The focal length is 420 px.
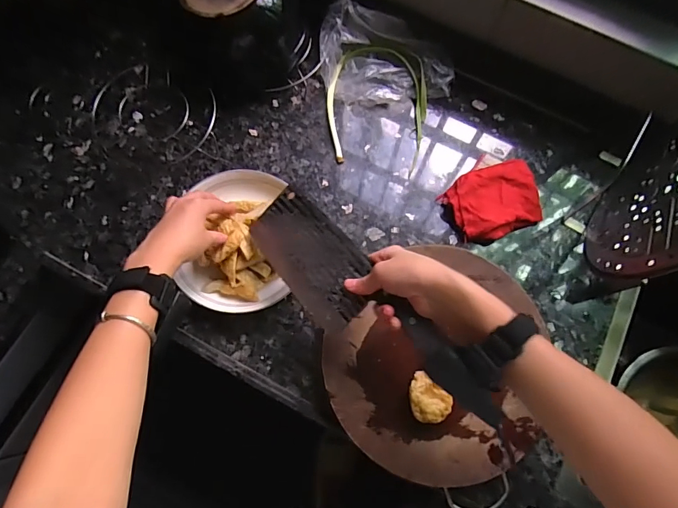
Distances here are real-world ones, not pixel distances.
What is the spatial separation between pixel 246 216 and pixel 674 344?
0.736 metres

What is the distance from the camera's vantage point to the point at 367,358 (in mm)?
518

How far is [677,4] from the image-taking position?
0.506 meters

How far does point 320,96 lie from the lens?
66.8 centimetres

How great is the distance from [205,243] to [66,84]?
404 mm

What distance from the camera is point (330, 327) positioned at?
0.468 meters

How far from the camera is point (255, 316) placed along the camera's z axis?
57.4cm

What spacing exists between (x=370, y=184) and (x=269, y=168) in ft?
0.509

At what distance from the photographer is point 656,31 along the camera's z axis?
1.747 feet

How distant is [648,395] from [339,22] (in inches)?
30.70

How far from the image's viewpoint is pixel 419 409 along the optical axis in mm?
483

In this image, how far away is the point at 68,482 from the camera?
0.273 m

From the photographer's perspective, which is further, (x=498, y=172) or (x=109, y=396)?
(x=498, y=172)

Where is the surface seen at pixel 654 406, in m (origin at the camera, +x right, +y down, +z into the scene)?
(0.518, 0.251, 0.689)

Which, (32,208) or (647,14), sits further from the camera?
(32,208)

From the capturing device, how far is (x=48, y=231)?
604 millimetres

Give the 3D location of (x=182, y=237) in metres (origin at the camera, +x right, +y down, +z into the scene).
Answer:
(-0.166, -0.017, 0.446)

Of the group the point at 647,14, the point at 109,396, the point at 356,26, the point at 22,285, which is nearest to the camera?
the point at 109,396

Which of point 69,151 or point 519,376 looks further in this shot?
point 69,151

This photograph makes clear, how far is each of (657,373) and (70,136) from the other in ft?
3.312

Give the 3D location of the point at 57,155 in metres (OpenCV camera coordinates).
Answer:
(-0.424, -0.149, 0.634)

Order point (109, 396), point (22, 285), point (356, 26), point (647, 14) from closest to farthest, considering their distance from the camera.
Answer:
point (109, 396)
point (647, 14)
point (22, 285)
point (356, 26)

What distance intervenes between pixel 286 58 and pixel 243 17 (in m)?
0.081
